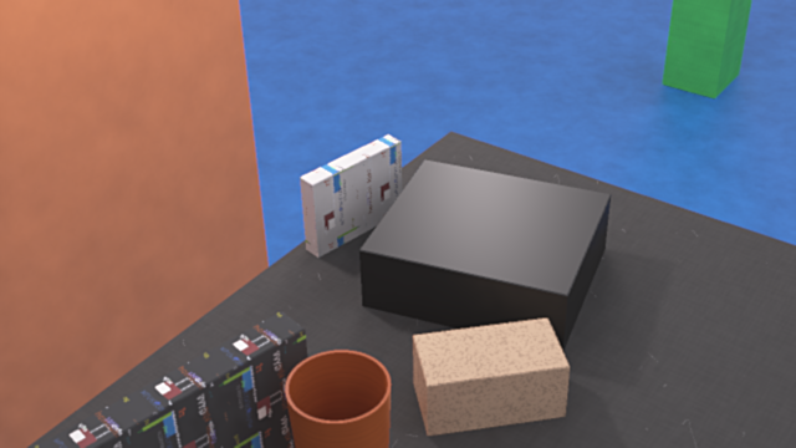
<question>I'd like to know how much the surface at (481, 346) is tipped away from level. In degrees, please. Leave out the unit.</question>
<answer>0</answer>
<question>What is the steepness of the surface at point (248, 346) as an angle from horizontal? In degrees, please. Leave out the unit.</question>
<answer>0</answer>
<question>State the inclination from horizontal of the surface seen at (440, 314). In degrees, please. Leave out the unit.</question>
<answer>90</answer>
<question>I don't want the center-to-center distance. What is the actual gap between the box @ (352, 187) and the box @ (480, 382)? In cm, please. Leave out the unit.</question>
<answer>16.9</answer>
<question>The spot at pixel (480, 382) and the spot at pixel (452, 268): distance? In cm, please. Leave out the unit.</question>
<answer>10.8</answer>
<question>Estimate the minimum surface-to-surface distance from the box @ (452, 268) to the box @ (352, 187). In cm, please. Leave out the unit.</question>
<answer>1.8</answer>
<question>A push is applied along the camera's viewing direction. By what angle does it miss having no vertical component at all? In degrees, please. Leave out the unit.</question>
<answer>35</answer>
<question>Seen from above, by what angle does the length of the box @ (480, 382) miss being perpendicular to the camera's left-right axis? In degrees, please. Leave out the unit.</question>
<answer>81</answer>
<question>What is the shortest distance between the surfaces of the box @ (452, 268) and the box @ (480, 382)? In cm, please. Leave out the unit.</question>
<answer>1.7</answer>
